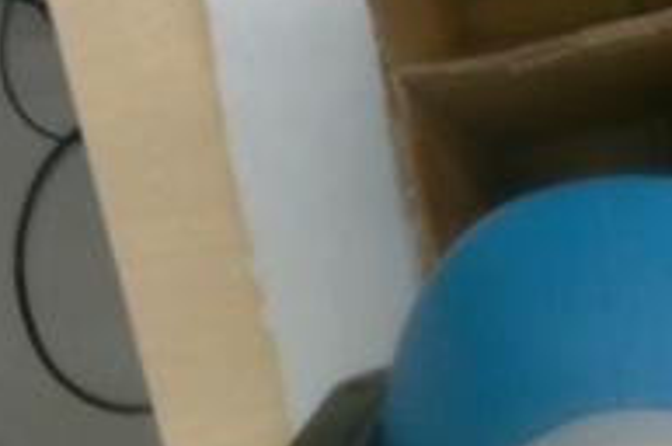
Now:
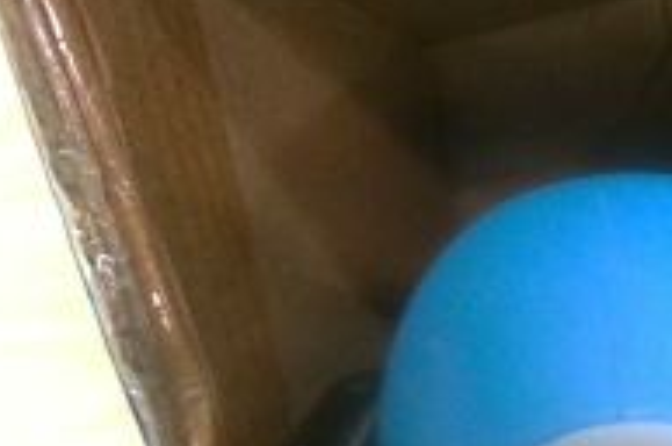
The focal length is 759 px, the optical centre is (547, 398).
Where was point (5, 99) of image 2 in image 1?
[210, 186]
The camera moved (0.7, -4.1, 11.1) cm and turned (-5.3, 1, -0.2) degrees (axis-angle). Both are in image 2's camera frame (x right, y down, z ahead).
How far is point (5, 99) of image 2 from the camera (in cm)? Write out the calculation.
In image 1: (210, 186)
Lens distortion: too large to triangulate
Depth ≈ 25.0 cm
